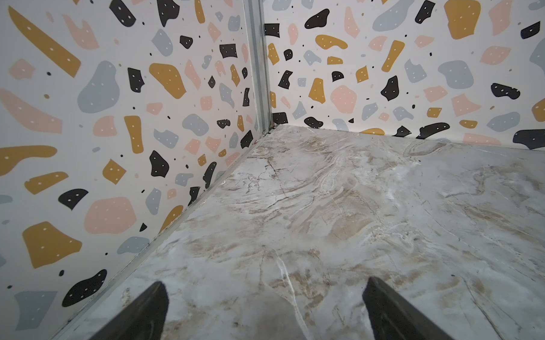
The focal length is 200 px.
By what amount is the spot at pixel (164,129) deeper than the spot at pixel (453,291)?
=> 13.7 cm
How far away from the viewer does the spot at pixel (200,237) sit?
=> 26.4 cm
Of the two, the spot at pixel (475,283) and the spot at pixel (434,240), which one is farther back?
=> the spot at pixel (434,240)
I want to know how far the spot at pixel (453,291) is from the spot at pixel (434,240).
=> 5.6 cm
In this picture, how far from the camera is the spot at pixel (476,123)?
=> 40.3 cm
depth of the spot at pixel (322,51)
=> 45.0 cm
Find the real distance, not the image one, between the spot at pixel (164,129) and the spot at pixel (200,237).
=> 17.7 cm
